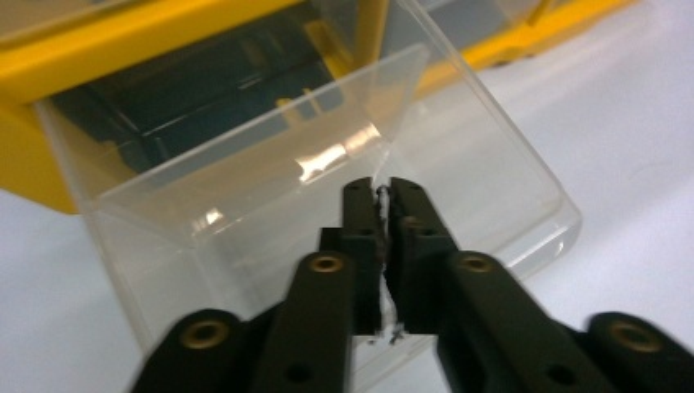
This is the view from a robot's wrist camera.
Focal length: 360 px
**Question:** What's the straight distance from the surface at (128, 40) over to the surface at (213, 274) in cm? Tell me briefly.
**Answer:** That's roughly 12.0 cm.

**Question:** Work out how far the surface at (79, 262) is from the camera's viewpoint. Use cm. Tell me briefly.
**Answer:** I'd say 18.0 cm.

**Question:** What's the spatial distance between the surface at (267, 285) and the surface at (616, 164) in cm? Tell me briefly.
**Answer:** roughly 22.3 cm

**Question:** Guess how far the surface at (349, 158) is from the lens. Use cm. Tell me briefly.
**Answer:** The camera is 20.7 cm from the surface at (349, 158).

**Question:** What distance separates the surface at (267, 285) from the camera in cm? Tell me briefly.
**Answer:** Depth: 18.2 cm.

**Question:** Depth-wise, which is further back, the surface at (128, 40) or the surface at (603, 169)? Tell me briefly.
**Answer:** It would be the surface at (603, 169).

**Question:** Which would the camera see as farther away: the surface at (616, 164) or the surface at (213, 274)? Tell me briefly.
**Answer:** The surface at (616, 164).

